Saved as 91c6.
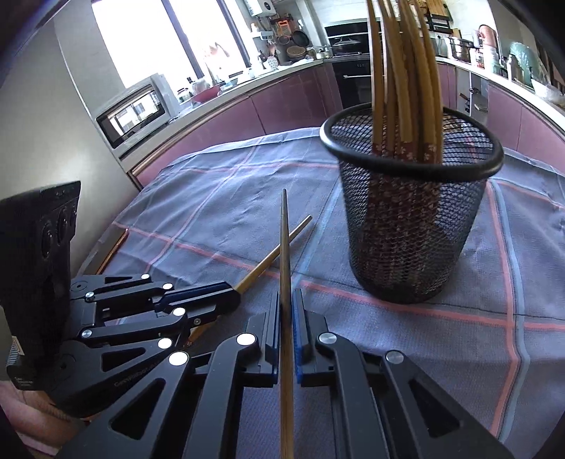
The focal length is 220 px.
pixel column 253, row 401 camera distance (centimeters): 10.6
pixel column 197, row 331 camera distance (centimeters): 14.3
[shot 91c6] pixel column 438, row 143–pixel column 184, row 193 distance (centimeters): 33.8
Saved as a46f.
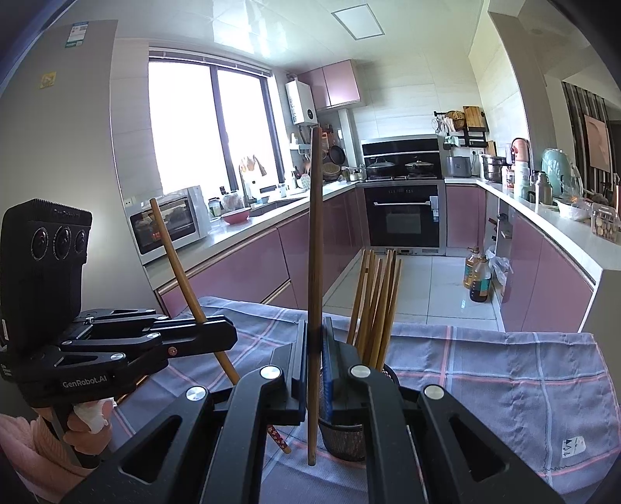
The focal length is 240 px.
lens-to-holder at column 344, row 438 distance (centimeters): 18.1
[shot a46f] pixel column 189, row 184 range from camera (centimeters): 142.0
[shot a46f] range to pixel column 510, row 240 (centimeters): 115.3
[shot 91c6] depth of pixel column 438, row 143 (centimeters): 8.4
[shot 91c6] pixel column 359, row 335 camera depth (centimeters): 11.5
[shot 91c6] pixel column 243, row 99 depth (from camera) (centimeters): 88.7
